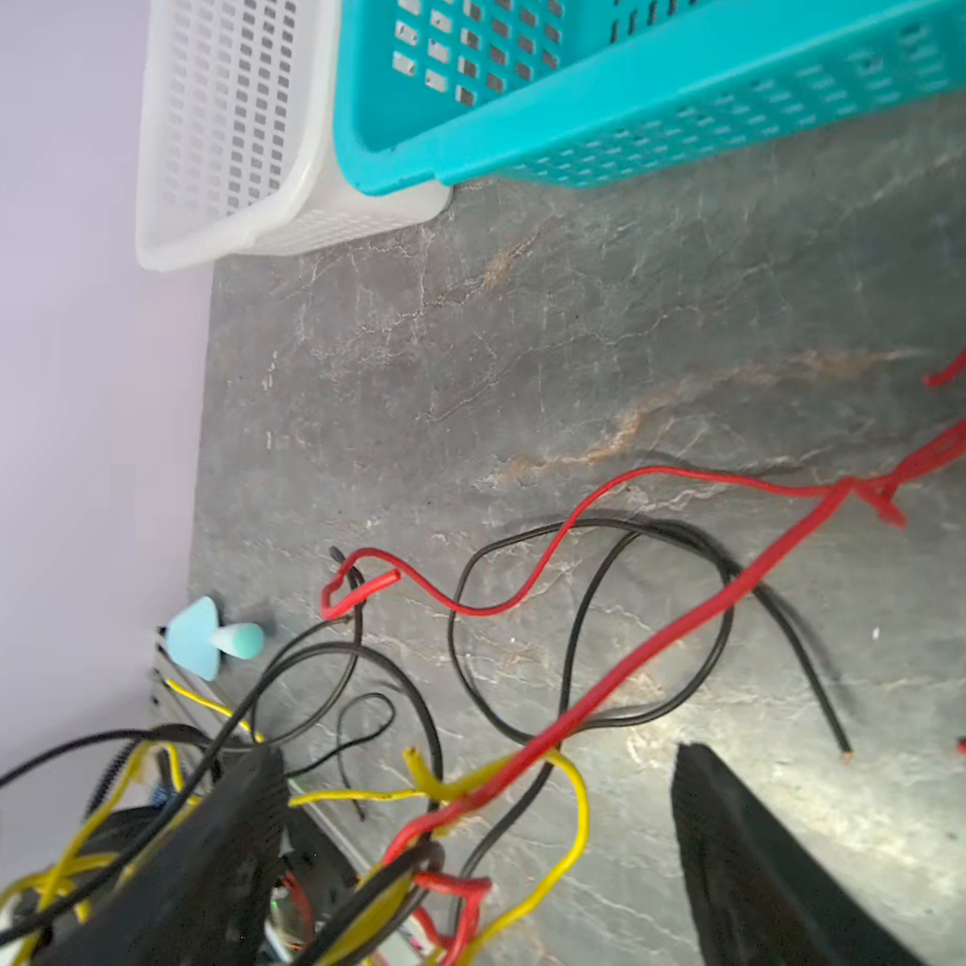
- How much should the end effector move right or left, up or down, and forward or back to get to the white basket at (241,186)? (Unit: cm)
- Left: 17.7cm, up: 7.9cm, forward: 40.2cm
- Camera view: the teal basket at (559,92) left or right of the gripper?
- Right
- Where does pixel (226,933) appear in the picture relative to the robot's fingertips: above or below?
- Below
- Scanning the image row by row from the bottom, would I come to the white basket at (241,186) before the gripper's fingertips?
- No
